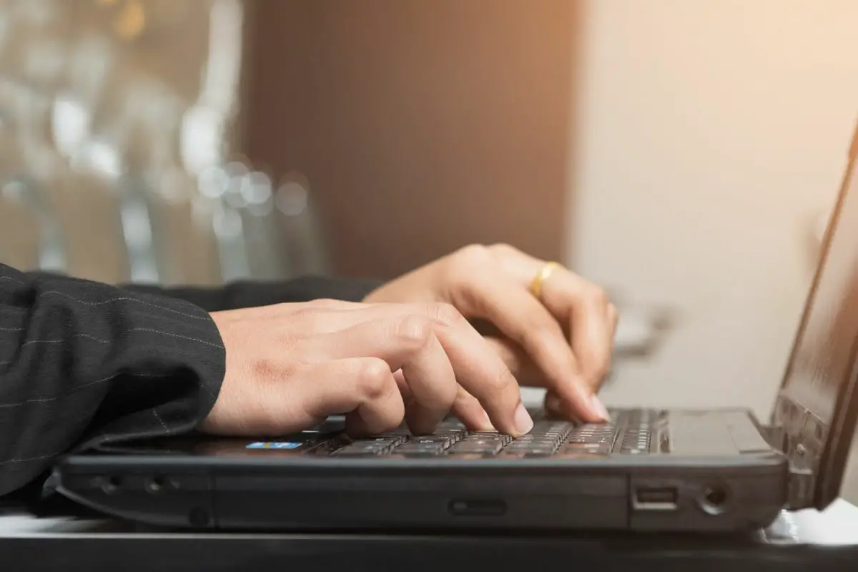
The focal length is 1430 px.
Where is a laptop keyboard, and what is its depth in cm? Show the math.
Position in the image: (527, 445)
Edges: (326, 447), (666, 432)
Size in pixels = √((666 - 326)² + (447 - 432)²) = 340 px
Physical size ≈ 11.5 cm
Depth = focal length × physical size / size in pixels = 1430 × 11.5 / 340 = 48.4 cm
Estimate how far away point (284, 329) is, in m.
0.524
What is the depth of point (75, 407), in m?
0.475
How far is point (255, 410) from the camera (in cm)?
48.9
